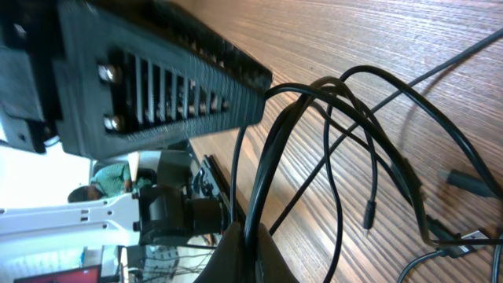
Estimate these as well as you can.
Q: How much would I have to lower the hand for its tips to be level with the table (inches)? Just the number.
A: 7.0
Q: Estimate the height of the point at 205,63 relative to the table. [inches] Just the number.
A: 7.7
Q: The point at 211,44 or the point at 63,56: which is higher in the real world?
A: point at 63,56
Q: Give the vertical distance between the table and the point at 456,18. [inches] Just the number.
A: 0.0
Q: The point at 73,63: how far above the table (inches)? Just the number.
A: 9.4
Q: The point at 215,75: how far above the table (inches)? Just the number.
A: 7.5
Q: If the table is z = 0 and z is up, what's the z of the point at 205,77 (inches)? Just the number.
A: 7.6
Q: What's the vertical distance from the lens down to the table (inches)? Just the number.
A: 9.1
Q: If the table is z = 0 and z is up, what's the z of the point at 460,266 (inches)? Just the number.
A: 0.0
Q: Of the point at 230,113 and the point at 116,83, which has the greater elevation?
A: point at 116,83
